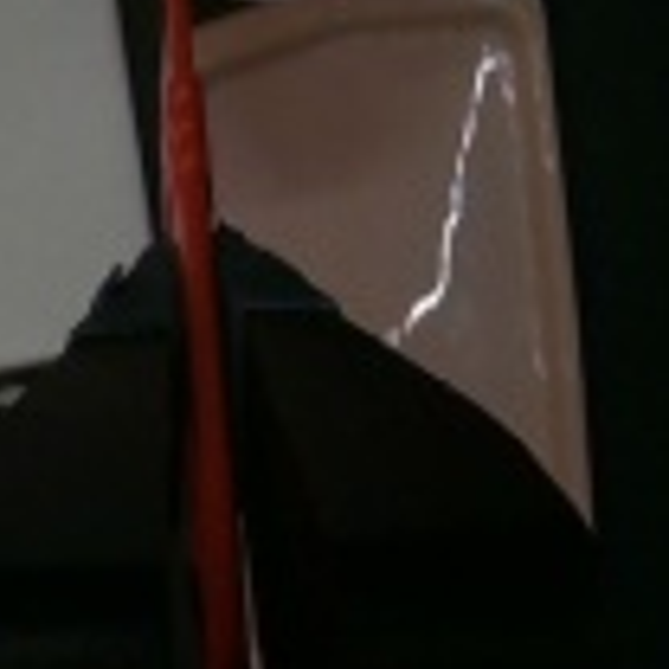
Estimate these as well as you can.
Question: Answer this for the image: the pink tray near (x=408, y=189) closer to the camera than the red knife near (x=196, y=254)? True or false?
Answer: False.

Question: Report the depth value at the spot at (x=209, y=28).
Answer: 396 mm.

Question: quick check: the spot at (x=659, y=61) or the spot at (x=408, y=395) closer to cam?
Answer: The spot at (x=408, y=395).

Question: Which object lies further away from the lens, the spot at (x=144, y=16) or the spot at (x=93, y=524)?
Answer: The spot at (x=144, y=16).

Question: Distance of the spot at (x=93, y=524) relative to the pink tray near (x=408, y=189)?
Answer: 340 mm.

